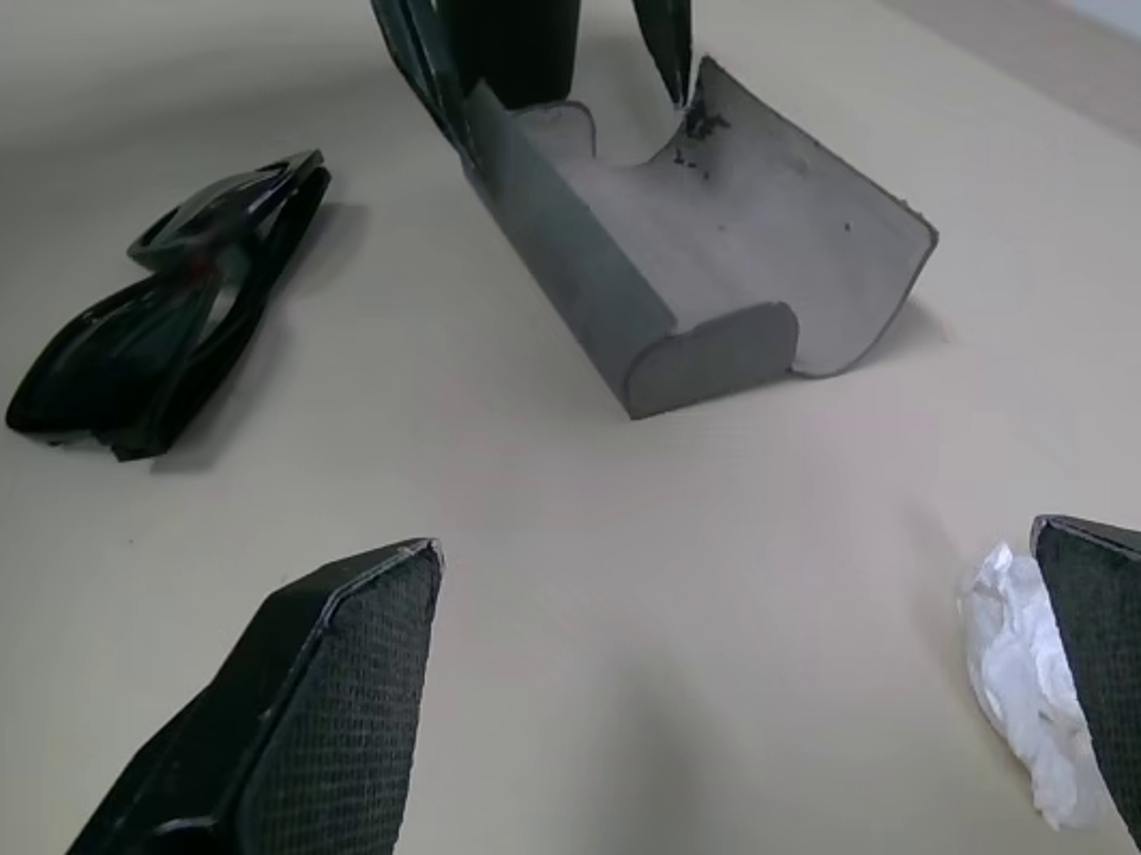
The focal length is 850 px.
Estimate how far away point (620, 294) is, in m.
0.247
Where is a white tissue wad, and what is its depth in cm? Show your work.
Location: (1019, 669)
Endpoints: (986, 560), (1065, 825)
Span in the image = √((1065 − 986)² + (825 − 560)²) = 277 px
Physical span ≈ 5.9 cm
Depth = focal length × physical span ÷ span in the image = 850 × 5.9 ÷ 277 = 18.1 cm
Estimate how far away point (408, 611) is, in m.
0.090
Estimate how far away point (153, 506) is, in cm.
20.7
